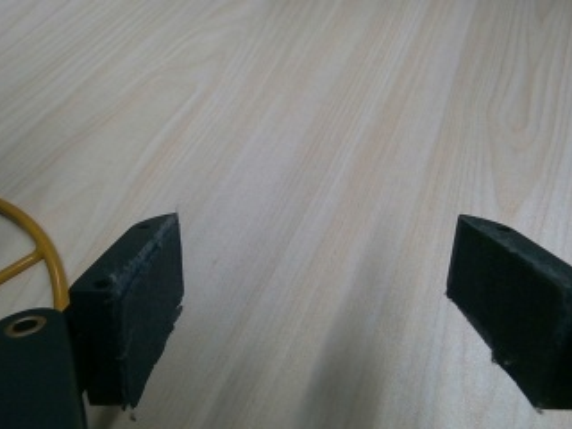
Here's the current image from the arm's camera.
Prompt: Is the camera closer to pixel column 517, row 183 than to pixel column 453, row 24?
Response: Yes.

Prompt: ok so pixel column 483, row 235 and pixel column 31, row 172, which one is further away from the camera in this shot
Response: pixel column 31, row 172

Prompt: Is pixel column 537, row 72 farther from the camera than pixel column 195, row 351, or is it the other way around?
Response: pixel column 537, row 72

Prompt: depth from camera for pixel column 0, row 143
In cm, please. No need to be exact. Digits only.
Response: 18

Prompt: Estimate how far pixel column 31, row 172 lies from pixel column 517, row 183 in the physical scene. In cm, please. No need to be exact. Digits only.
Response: 22

